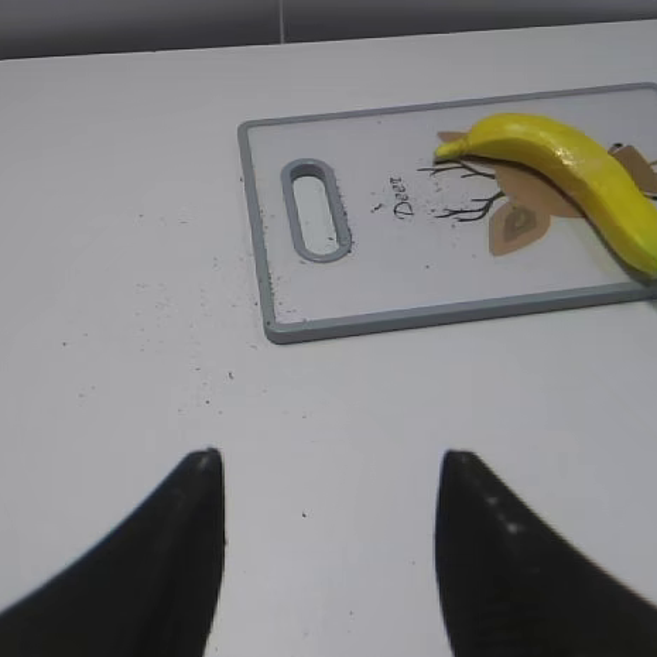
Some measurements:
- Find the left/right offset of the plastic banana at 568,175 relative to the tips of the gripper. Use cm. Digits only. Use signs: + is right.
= 16.9
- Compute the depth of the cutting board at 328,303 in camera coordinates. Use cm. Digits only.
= 44.1
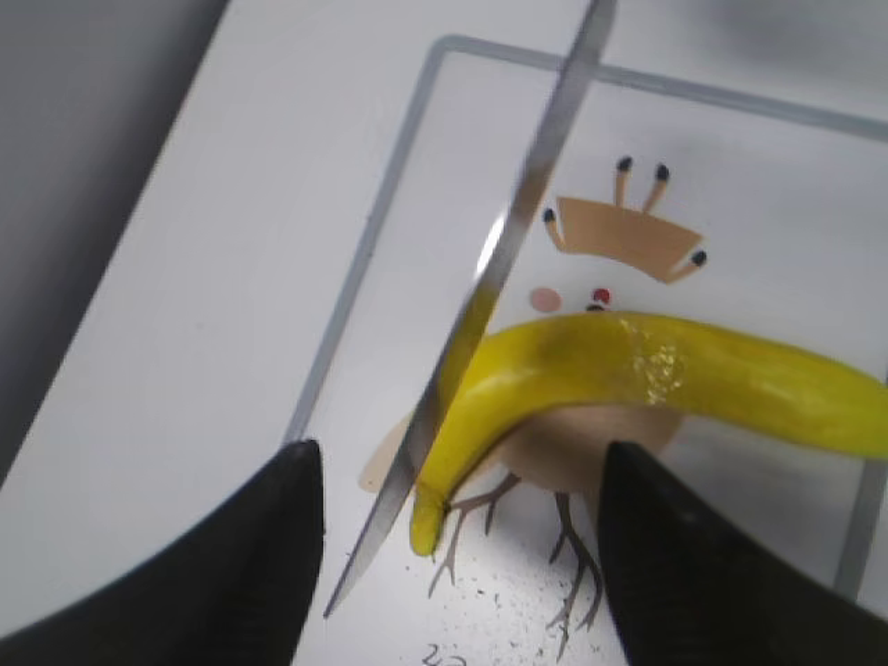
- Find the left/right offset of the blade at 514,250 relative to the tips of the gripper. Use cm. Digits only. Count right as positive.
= 2.5
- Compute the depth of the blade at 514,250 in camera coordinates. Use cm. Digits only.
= 29.2
